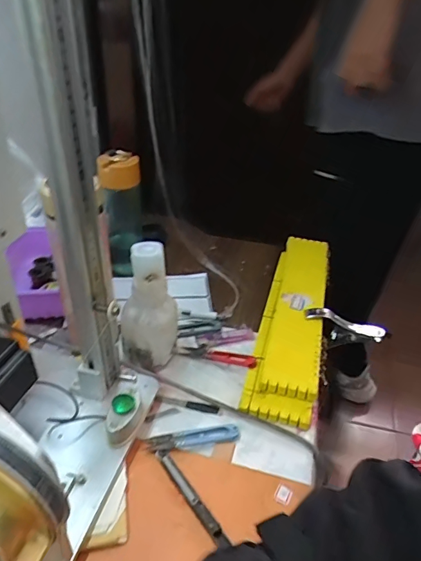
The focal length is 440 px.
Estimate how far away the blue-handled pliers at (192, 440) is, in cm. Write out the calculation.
Edges: (148, 446), (239, 432)
Actual span across the line of sight ~ 9.8 cm
Span in pixels = sqrt((239 - 148)**2 + (446 - 432)**2) = 92 px
Distance = focal length * actual span / span in pixels = 440 * 9.8 / 92 = 46.9 cm
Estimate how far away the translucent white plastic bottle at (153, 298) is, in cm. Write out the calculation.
Edges: (149, 241), (149, 370)
Actual span across the line of sight ~ 14.9 cm
Span in pixels = 370 - 241 = 129 px
Distance = focal length * actual span / span in pixels = 440 * 14.9 / 129 = 50.8 cm
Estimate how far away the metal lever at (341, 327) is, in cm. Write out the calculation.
Edges: (304, 311), (385, 338)
Actual span across the line of sight ~ 12.0 cm
Span in pixels = sqrt((385 - 304)**2 + (338 - 311)**2) = 85 px
Distance = focal length * actual span / span in pixels = 440 * 12.0 / 85 = 62.1 cm
